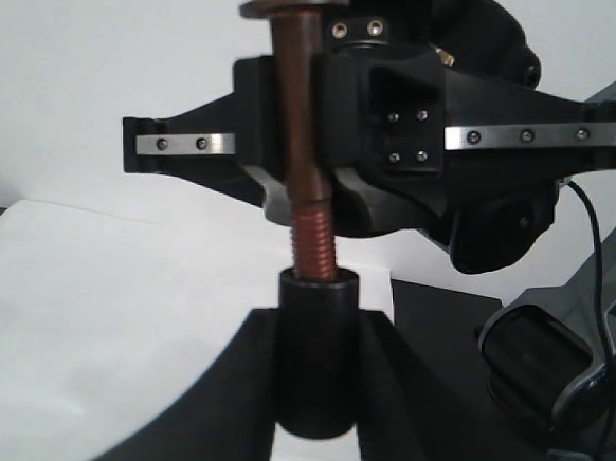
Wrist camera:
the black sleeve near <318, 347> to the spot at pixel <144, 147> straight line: 8.8 cm
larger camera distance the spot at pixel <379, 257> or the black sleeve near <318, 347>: the spot at pixel <379, 257>
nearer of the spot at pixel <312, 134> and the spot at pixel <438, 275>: the spot at pixel <312, 134>
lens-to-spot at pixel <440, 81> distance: 12.7 cm
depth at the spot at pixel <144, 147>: 15.8 cm
